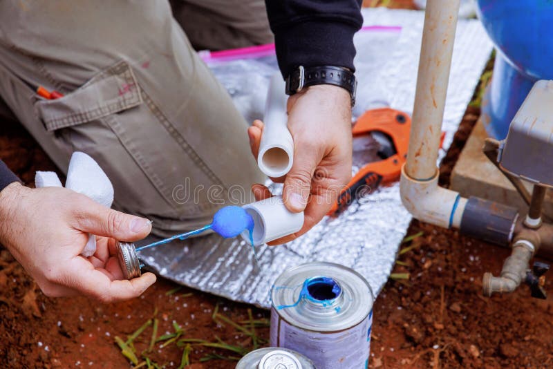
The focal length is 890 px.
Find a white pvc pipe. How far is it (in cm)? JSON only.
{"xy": [275, 133], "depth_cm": 74.0}
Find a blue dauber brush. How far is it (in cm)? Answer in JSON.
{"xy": [219, 225], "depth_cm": 68.8}
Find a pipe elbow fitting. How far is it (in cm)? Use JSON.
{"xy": [431, 201], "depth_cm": 84.4}
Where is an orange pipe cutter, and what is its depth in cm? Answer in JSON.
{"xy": [382, 149], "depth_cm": 97.5}
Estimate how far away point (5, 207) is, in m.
0.679
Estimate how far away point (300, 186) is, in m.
0.731
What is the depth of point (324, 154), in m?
0.758
